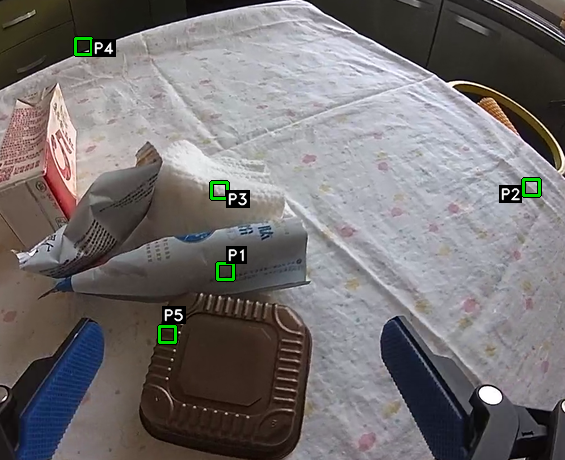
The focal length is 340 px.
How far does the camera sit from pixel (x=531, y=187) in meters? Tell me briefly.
From the lens, pixel (x=531, y=187) is about 0.251 meters away.

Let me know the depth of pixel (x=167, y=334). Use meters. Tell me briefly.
Pixel (x=167, y=334) lies at roughly 0.123 meters from the camera.

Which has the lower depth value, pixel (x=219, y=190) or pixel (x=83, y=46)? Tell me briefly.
Of pixel (x=219, y=190) and pixel (x=83, y=46), nearest the camera position is pixel (x=219, y=190).

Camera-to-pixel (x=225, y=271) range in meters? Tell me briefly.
Pixel (x=225, y=271) lies at roughly 0.146 meters from the camera.

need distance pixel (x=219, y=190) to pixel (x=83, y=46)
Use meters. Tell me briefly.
The direct distance between pixel (x=219, y=190) and pixel (x=83, y=46) works out to 1.465 meters.

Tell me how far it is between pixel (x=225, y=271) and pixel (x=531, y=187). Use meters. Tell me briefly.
The real-world distance between pixel (x=225, y=271) and pixel (x=531, y=187) is approximately 0.281 meters.

